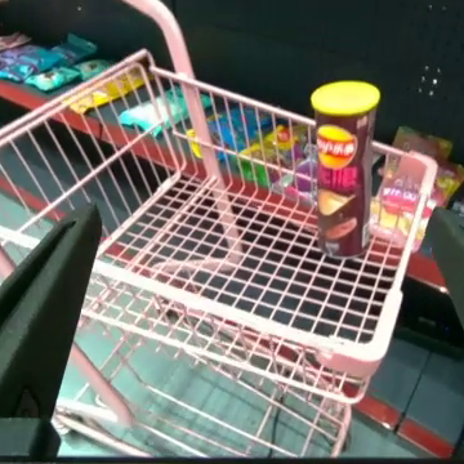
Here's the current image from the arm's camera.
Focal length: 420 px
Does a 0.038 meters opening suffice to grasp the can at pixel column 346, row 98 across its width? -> No
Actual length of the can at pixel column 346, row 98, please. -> 0.209 meters
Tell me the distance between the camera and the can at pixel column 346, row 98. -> 0.432 meters
